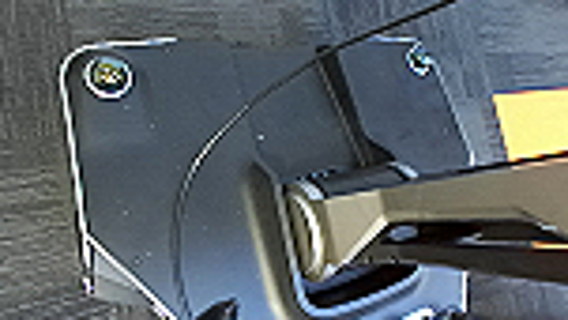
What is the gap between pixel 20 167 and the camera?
600 mm

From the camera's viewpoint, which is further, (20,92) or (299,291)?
(20,92)

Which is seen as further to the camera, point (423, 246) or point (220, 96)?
point (220, 96)

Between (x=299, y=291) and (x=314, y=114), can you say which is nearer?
(x=299, y=291)

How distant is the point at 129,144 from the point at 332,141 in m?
0.32

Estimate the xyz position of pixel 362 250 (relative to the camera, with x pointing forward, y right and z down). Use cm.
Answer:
(34.1, 8.0, 9.2)

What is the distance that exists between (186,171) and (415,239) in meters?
0.28

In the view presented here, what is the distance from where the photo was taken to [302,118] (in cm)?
57.0

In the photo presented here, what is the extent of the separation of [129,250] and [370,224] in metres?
0.27

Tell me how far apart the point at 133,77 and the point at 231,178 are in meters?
0.19

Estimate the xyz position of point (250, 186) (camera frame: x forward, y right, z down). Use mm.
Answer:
(458, -46, 36)

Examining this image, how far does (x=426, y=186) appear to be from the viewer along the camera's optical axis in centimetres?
26.4

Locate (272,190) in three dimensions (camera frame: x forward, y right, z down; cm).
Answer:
(43.5, -1.5, 3.9)

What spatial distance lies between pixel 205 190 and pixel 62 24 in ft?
1.70

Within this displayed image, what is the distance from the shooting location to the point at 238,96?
502 millimetres

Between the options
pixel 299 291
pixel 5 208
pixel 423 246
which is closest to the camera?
pixel 423 246

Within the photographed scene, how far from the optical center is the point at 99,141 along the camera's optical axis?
0.41m

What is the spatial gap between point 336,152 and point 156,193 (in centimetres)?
29.5

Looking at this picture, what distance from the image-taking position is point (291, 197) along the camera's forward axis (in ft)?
1.39

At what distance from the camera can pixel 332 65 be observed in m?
0.61

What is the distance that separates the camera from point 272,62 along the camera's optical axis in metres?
0.60

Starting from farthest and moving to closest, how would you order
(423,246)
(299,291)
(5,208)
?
(5,208), (299,291), (423,246)

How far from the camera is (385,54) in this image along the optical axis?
65.2 cm
